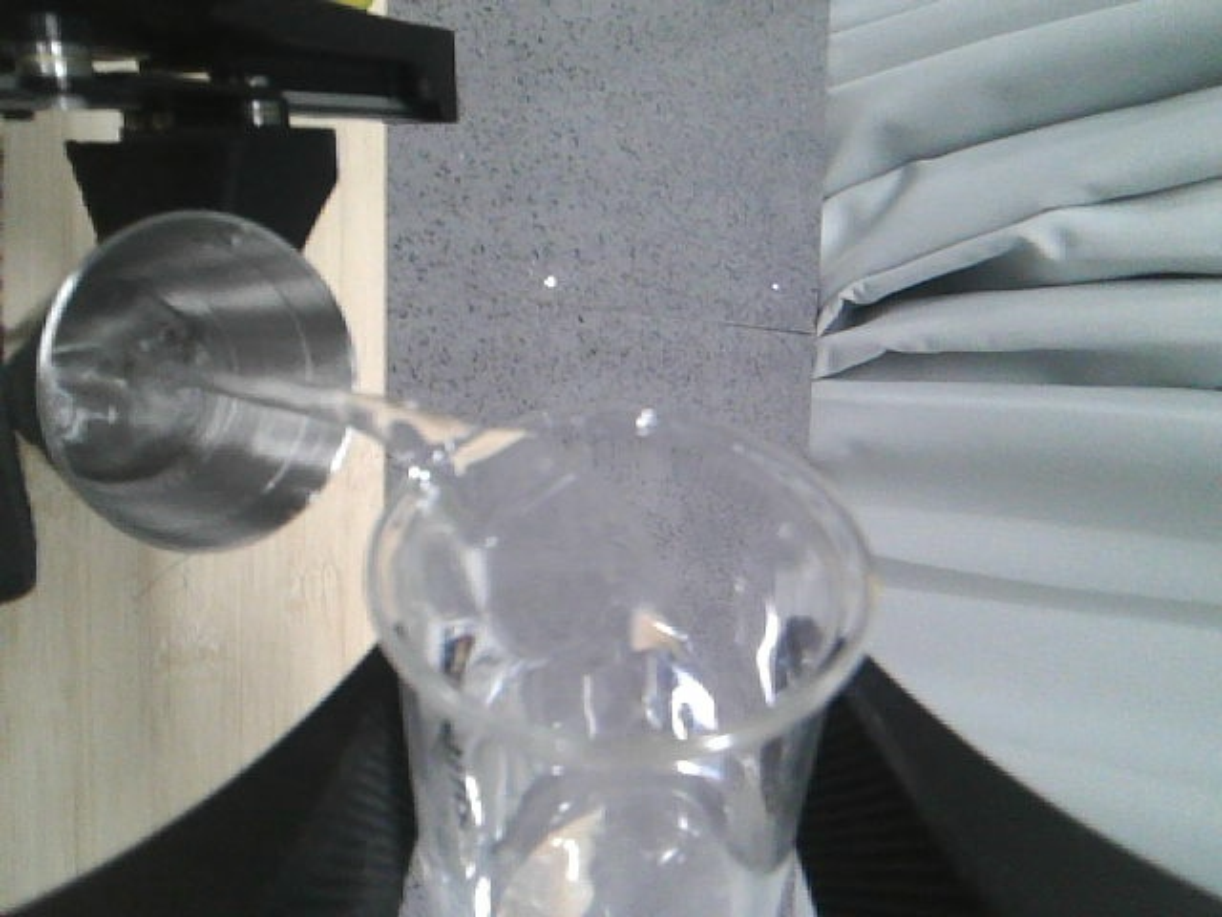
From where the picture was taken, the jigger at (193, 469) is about 0.146 m away.
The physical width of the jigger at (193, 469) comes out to 0.044 m.
